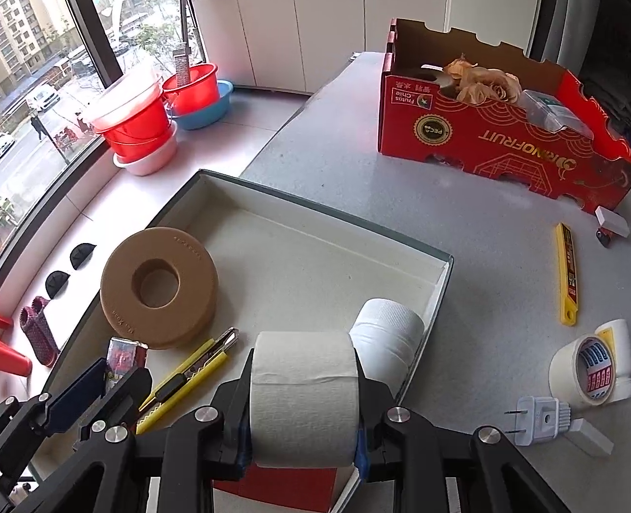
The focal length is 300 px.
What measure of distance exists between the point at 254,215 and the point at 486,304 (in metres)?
0.193

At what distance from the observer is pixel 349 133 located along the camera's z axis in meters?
0.304

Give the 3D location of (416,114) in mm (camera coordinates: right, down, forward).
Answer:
(87, -123, 230)

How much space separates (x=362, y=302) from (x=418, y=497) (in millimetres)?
153

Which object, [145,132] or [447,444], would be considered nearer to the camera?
[447,444]

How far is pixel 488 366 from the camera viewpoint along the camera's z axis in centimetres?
16.9

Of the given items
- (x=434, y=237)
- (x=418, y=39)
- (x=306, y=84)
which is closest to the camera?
(x=434, y=237)

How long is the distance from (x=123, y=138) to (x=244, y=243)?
1.129 m

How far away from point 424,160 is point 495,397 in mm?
217

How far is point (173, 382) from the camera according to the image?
161 millimetres

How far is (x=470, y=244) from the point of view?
0.724ft

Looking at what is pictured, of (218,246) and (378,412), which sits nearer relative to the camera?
(378,412)

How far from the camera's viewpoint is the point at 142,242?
0.183 m

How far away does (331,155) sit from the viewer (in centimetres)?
28.4

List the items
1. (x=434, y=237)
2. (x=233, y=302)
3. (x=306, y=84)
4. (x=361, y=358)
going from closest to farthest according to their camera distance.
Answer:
(x=361, y=358) → (x=233, y=302) → (x=434, y=237) → (x=306, y=84)

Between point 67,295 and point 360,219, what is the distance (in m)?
0.850

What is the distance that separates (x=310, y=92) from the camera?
1263 millimetres

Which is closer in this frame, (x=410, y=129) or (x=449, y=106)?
(x=449, y=106)

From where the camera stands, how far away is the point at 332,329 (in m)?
0.188

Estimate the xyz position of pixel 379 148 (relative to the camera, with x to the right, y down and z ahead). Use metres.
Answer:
(0.063, -0.107, 0.279)

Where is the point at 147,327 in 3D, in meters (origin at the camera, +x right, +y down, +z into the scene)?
(-0.105, 0.043, 0.165)

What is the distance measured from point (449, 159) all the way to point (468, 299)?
14.4 centimetres

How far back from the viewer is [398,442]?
0.219 feet
